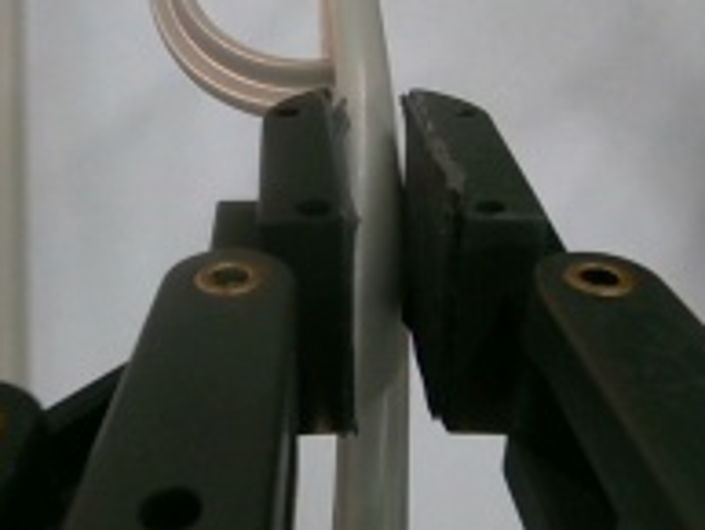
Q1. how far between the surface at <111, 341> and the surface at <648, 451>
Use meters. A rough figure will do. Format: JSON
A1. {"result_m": 0.17}

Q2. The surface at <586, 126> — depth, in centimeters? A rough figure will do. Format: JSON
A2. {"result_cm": 34}

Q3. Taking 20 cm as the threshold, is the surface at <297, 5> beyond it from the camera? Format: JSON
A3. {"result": true}

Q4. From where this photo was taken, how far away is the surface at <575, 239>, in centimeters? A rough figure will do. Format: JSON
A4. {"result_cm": 31}

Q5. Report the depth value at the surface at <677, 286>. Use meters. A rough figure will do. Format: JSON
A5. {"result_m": 0.32}

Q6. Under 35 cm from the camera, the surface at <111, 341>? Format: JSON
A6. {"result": true}

